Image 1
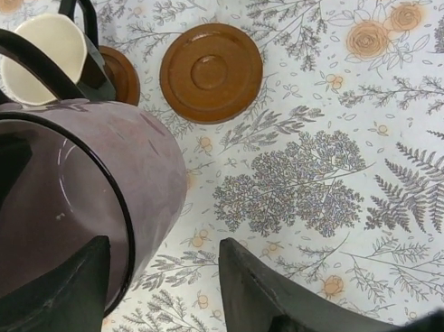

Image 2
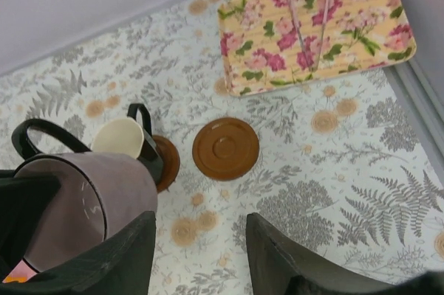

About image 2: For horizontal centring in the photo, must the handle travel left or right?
Right
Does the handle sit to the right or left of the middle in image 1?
Left
